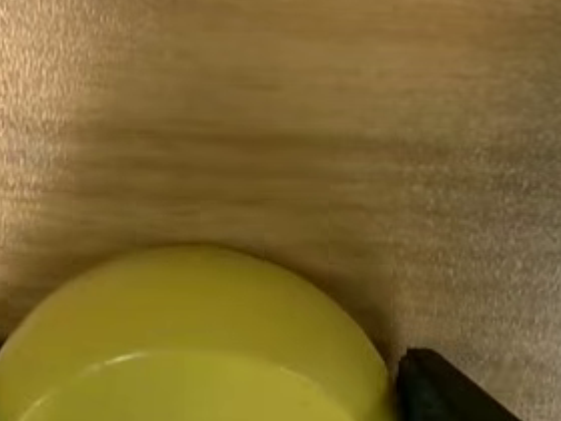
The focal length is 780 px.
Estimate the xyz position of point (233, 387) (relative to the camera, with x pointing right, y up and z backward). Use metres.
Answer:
(-0.005, -0.017, -0.078)

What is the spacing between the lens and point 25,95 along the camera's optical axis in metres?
0.084

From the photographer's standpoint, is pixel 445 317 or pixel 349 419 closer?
pixel 349 419

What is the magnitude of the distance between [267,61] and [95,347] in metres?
0.035

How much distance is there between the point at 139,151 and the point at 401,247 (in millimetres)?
33

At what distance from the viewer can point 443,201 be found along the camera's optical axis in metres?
0.095

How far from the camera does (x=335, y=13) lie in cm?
8.3

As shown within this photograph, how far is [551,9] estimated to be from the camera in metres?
0.085

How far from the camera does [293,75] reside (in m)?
0.086

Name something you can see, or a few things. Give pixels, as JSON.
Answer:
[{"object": "yellow ring", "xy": [191, 325]}]

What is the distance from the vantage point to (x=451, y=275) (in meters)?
0.099

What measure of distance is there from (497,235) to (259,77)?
35 millimetres

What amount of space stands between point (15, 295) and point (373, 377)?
4.4 centimetres

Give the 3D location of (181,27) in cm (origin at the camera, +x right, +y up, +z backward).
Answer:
(-1.1, 2.0, -8.2)

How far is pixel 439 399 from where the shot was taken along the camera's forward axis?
0.275 feet

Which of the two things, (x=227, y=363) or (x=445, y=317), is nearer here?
(x=227, y=363)

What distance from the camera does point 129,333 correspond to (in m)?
0.077
